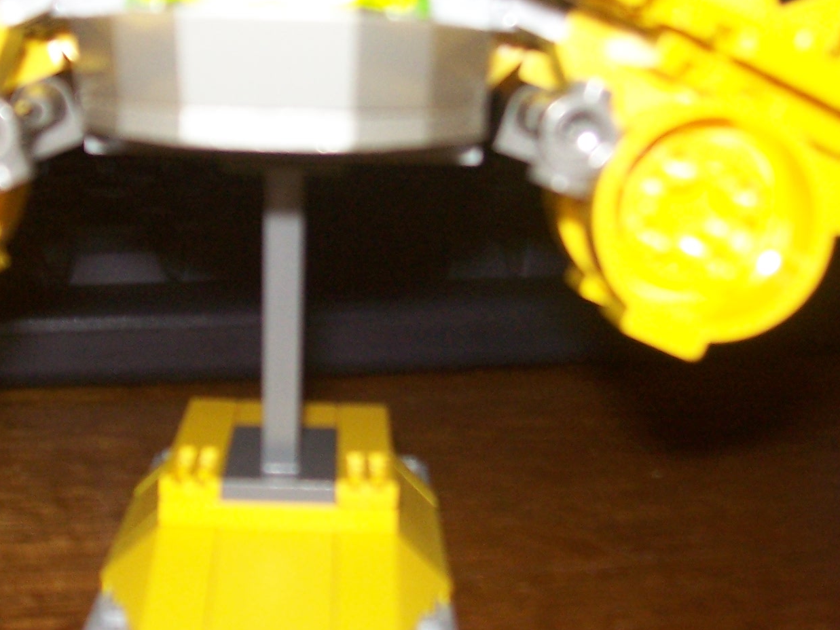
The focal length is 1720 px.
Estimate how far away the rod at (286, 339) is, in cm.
23.8
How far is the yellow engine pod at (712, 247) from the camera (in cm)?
20.6
